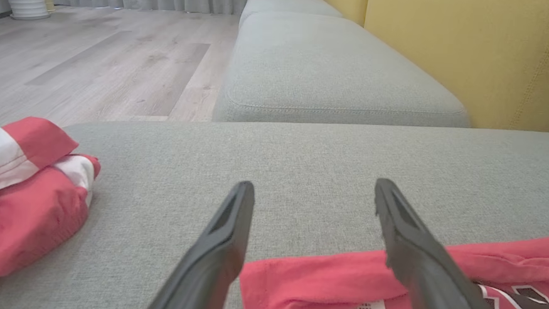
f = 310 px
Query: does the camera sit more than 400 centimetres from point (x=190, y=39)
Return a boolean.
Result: false
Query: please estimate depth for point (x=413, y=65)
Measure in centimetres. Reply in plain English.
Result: Close to 83 centimetres.
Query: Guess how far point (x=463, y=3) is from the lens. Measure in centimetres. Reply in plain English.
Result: Depth: 74 centimetres.
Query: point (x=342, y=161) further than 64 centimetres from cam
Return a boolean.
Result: false
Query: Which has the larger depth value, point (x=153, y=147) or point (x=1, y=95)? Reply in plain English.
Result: Point (x=1, y=95), I'd say.
